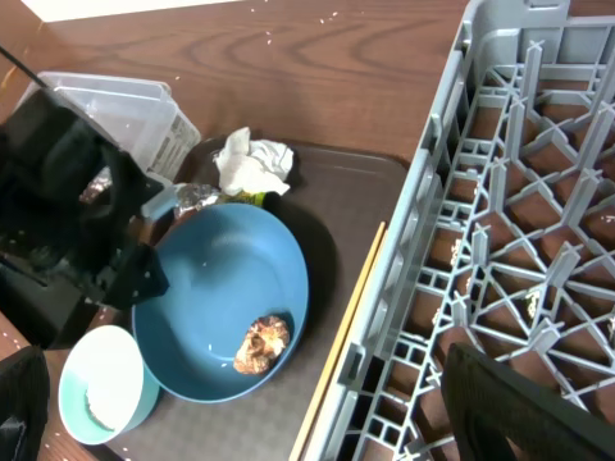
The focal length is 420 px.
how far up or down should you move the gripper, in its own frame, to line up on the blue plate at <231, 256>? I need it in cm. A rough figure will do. It's 16 centimeters down in the gripper's frame.
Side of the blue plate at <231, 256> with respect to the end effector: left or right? I'm going with left.
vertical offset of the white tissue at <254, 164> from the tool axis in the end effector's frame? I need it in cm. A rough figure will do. Shift 6 centimeters down.
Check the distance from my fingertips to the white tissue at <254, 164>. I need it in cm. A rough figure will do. Estimated at 41 centimeters.
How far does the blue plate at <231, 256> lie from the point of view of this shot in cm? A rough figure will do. Maybe 48 centimeters.
